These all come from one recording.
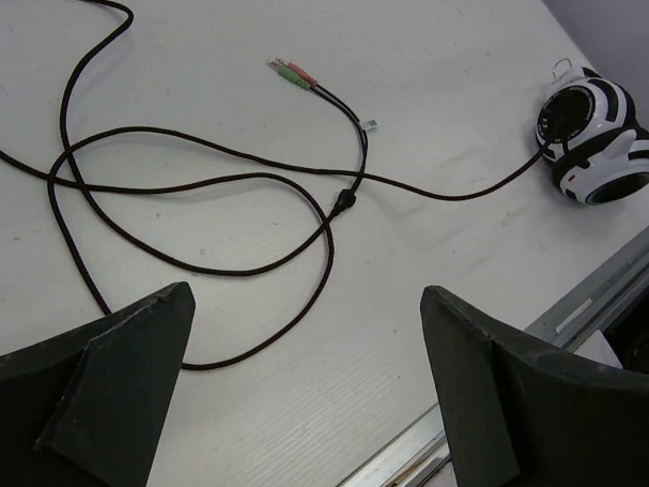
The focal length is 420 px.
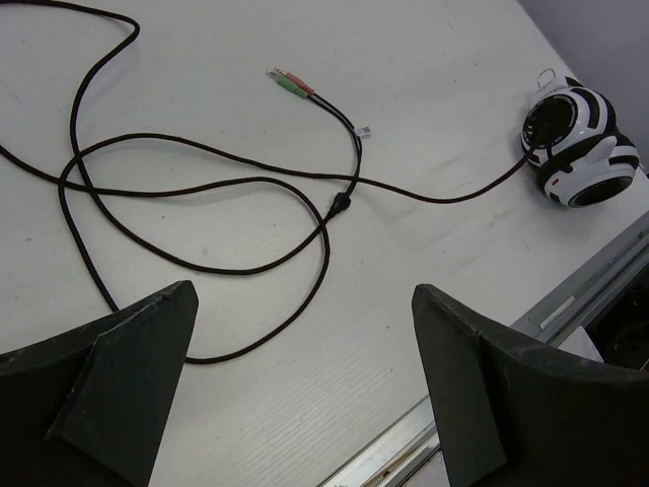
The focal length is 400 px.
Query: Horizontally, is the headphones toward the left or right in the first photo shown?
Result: right
